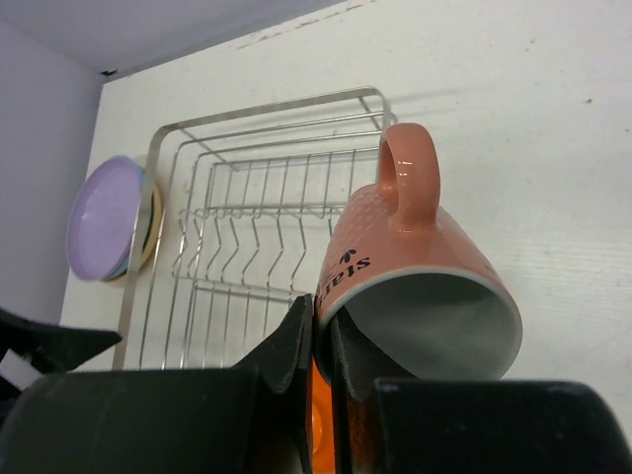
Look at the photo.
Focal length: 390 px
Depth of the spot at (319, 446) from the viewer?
32.8 cm
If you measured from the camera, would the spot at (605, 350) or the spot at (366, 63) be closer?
The spot at (605, 350)
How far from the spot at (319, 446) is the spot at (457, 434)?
33.7 cm
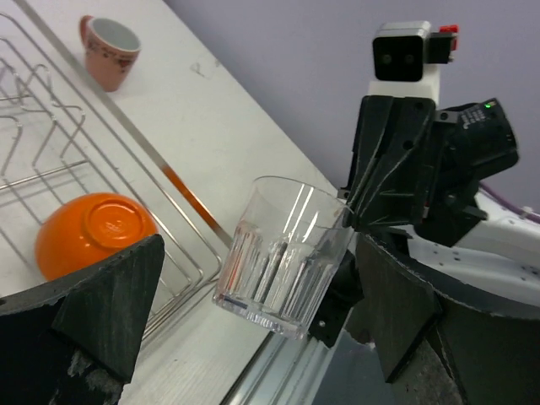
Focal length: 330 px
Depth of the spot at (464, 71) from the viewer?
58.4 cm
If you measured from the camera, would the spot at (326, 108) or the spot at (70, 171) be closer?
The spot at (70, 171)
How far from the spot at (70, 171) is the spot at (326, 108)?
52.1 cm
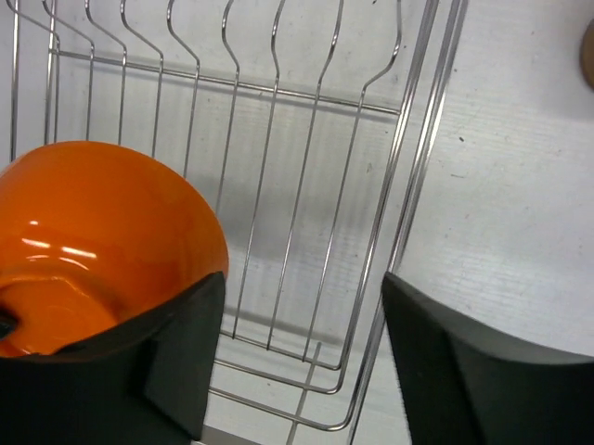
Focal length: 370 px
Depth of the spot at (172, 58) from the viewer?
29.1 cm
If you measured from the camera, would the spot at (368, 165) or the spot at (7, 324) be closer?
The spot at (7, 324)
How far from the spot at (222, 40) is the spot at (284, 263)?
18.1 cm
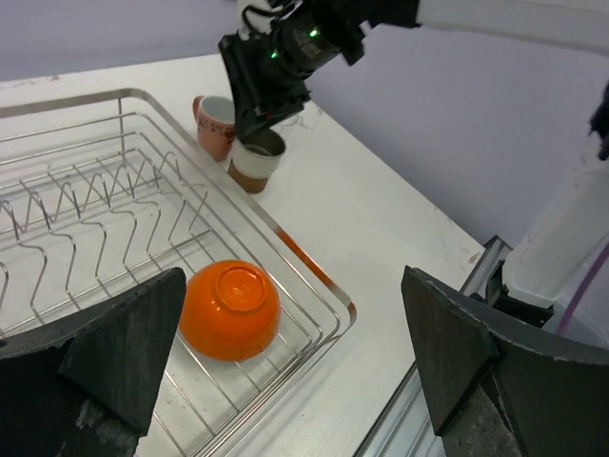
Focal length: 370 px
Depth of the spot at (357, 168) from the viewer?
73.6 cm
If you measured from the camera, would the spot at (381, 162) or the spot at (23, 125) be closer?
The spot at (23, 125)
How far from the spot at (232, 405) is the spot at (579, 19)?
44.4 cm
